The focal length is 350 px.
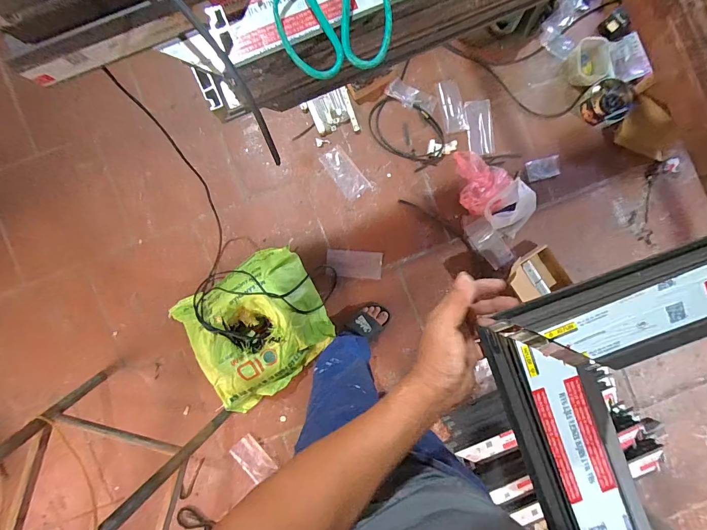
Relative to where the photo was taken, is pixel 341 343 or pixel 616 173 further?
pixel 616 173

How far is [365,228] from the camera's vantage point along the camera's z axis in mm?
1223

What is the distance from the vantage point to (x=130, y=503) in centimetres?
74.9

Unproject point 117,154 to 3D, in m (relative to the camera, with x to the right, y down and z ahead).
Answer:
(-0.827, -0.388, 1.238)

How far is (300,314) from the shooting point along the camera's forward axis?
44.44 inches

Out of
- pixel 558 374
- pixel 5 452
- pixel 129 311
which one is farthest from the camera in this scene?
pixel 129 311

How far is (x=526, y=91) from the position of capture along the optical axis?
4.193 ft

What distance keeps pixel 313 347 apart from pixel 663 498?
1380 millimetres

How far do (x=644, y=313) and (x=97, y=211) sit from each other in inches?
58.85

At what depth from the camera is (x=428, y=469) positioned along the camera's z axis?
44.9 centimetres

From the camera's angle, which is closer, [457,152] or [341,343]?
[341,343]

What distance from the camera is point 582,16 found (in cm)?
119.2

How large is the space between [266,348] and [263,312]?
11.3 cm

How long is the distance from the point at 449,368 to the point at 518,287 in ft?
2.684

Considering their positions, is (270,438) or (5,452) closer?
(5,452)

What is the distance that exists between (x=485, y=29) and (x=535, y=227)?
0.693m

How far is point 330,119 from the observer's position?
48.53 inches

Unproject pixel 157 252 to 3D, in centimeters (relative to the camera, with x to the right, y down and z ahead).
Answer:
(-68.5, -4.5, 123.6)

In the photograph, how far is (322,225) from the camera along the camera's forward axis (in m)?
1.226

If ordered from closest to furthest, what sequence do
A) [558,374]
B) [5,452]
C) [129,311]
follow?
1. [558,374]
2. [5,452]
3. [129,311]

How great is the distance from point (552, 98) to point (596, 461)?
51.37 inches

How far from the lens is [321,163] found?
123.2 cm

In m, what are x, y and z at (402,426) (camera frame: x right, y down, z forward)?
(0.047, 0.156, 0.341)
